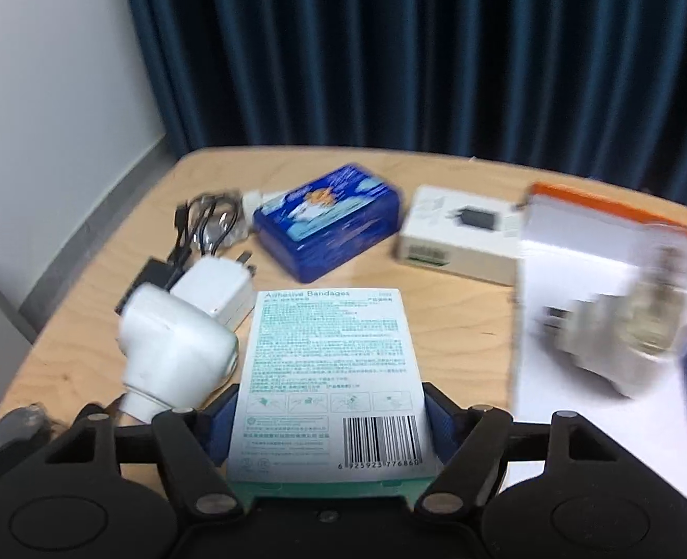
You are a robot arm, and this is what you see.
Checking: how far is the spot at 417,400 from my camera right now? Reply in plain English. Close to 0.110 metres.
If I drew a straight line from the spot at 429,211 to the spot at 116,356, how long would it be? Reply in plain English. Looks like 0.193 metres.
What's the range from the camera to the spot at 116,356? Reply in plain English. That's 0.181 metres.
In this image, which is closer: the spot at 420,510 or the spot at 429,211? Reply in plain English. The spot at 420,510 is in front.
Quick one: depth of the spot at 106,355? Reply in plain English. Roughly 0.182 metres.
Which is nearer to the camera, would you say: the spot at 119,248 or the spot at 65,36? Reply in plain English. The nearer one is the spot at 119,248.
